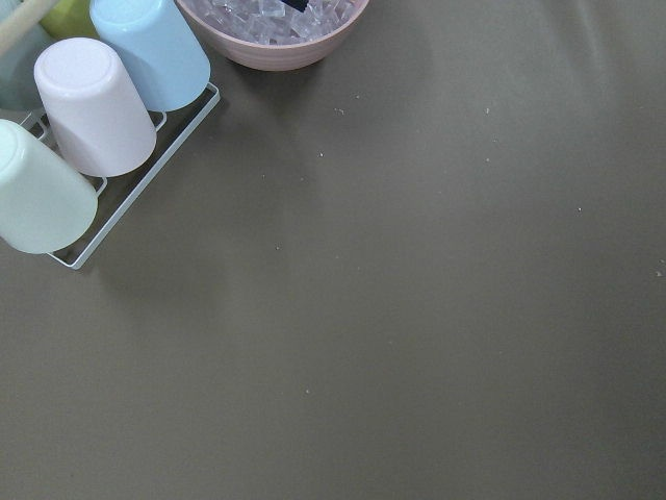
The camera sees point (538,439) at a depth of 46.9 cm.
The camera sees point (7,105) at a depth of 39.1 cm.
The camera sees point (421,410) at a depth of 46.3 cm.
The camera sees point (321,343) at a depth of 46.6 cm.
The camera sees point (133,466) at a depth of 42.5 cm.
